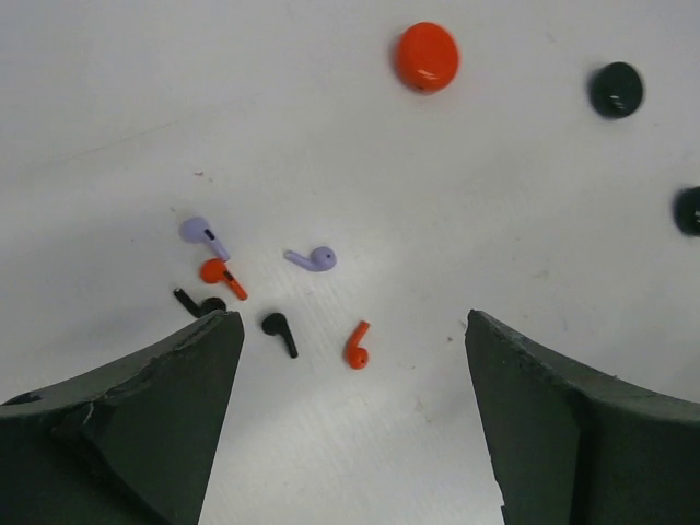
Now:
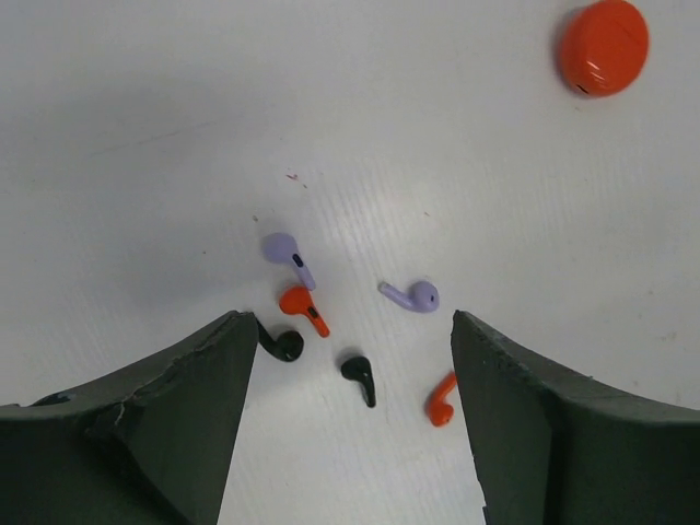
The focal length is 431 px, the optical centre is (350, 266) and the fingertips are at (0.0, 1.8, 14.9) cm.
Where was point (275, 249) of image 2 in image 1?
[191, 231]
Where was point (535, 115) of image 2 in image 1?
[388, 110]
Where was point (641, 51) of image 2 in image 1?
[454, 56]
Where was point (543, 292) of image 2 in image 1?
[424, 247]
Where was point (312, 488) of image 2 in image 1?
[252, 439]
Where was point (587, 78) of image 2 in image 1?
[420, 78]
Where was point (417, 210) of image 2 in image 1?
[306, 191]
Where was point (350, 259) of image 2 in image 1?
[256, 234]
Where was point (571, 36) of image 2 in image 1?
[401, 52]
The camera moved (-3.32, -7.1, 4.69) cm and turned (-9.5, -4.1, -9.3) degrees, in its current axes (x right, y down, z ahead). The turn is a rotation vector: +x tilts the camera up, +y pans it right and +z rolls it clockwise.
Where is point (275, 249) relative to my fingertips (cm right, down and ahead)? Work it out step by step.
Match in image 1: (191, 231)
Lens distortion: small
Corrected for the turn = (191, 231) rotated by (9.5, 4.1, 9.3) degrees = (234, 136)
Parallax in y = 136 - 249 = -113 px
Pixels from centre = 136 - 266 = -130 px
Depth = (focal length × move down - pixels from centre × move ahead) / parallax = (431 × (-7.1) - (-130) × 4.69) / (-113) = (-3060.1 - (-609.7)) / (-113) = -2450.4 / (-113) = 21.7 cm
Right of the camera = (x - centre x) × depth / focal length = (275 - 350) × 21.7 / 431 = -3.8 cm
Down from the camera = (y - centre y) × depth / focal length = (249 - 266) × 21.7 / 431 = -0.9 cm
Offset = (right, down, depth) - fingertips = (-3.8, -0.9, 21.7) - (0.0, 1.8, 14.9) = (-3.8, -2.7, 6.8) cm
Between the fingers? no
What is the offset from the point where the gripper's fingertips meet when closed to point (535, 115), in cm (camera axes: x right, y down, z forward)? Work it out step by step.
Match in image 1: (388, 110)
Lens distortion: small
Corrected for the turn = (388, 110) rotated by (9.5, 4.1, 9.3) degrees = (457, 33)
Parallax in y = 33 - 115 = -82 px
Pixels from centre = 33 - 266 = -233 px
Depth = (focal length × move down - pixels from centre × move ahead) / parallax = (431 × (-7.1) - (-233) × 4.69) / (-82) = (-3060.1 - (-1092.77)) / (-82) = -1967.33 / (-82) = 24.0 cm
Right of the camera = (x - centre x) × depth / focal length = (535 - 350) × 24.0 / 431 = 10.3 cm
Down from the camera = (y - centre y) × depth / focal length = (115 - 266) × 24.0 / 431 = -8.4 cm
Offset = (right, down, depth) - fingertips = (10.3, -8.4, 24.0) - (0.0, 1.8, 14.9) = (10.3, -10.2, 9.1) cm
Between the fingers? no
